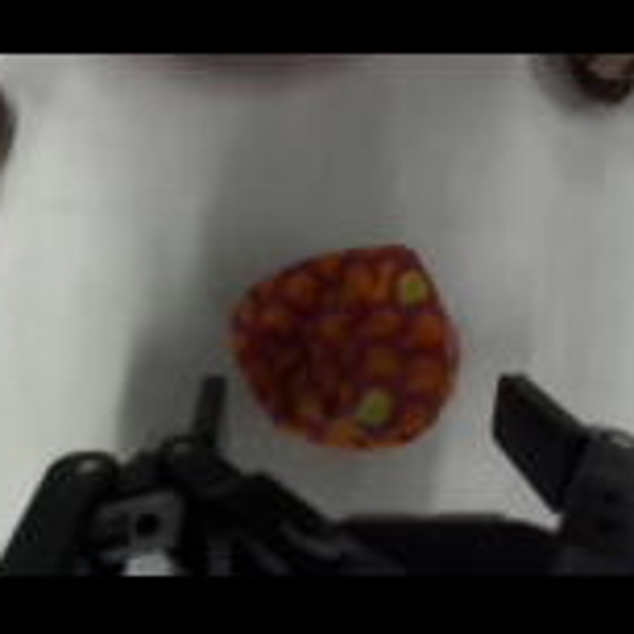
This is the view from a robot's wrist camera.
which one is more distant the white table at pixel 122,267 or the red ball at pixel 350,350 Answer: the white table
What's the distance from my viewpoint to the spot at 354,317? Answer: 15.4 centimeters
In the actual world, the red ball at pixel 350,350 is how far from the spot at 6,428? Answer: 13.4 centimeters
